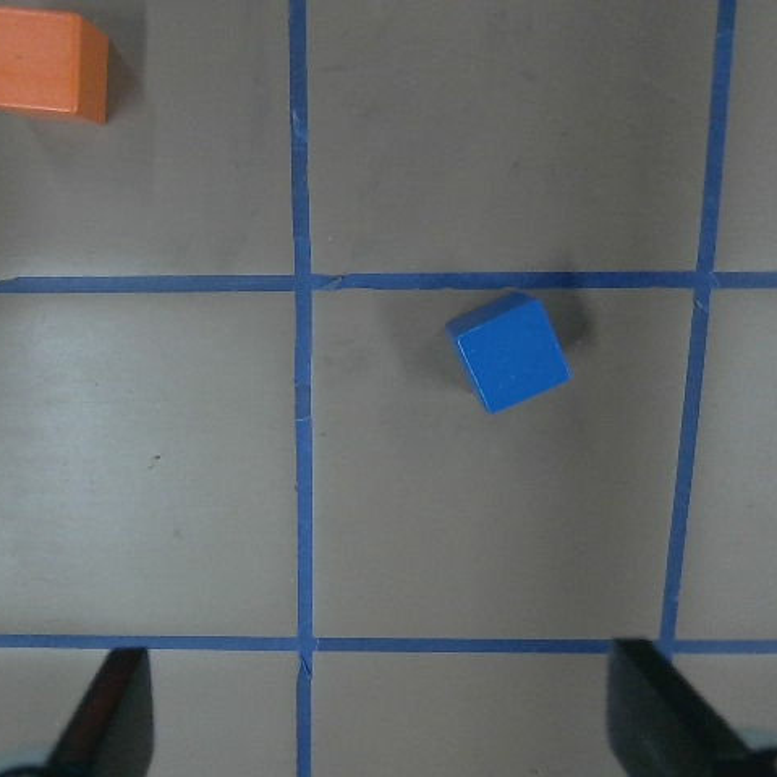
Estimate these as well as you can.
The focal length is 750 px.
**Check the wrist cam and decide if the hand goes up or down to aim at the blue block @ (507, 347).**
up

**Which direction, left or right, aligns the end effector with the blue block @ (507, 347)?**
right

**Question for the scene: gripper goes 150 mm ahead in its facing direction — is the blue block @ (507, 347) still beyond it? Reply YES or NO.**
YES.

